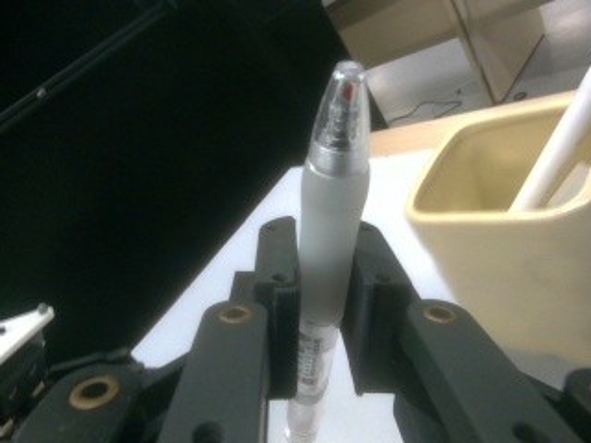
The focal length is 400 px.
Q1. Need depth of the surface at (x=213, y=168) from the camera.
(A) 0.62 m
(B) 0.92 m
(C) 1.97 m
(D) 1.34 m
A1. D

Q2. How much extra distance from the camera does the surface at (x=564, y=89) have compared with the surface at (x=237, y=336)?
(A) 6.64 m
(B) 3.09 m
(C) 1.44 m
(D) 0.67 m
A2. C

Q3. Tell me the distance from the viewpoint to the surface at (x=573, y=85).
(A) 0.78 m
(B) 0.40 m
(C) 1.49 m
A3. C

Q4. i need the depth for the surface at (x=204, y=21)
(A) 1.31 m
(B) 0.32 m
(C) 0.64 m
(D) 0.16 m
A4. A

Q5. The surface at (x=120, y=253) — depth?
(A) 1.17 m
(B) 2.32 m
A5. A

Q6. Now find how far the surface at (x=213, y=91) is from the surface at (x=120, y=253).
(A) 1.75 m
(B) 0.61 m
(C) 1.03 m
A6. B

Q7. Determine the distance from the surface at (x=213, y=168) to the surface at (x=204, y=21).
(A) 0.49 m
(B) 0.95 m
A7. A

